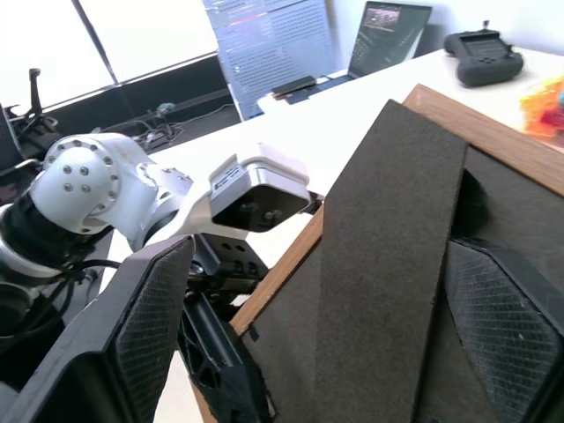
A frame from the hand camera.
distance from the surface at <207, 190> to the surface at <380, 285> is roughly 10.3 centimetres
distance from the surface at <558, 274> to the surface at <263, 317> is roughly 9.9 centimetres
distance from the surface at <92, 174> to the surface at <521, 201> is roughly 22.1 centimetres
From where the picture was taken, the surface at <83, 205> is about 22.4 centimetres away.
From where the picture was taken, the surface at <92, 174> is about 21.7 centimetres away.
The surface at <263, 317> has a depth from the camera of 14.2 centimetres.
